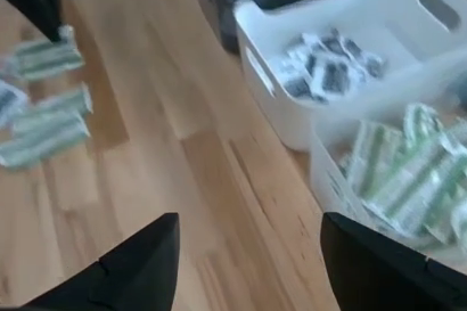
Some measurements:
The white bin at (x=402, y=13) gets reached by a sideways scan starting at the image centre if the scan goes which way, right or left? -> right
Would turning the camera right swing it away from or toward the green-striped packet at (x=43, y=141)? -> away from
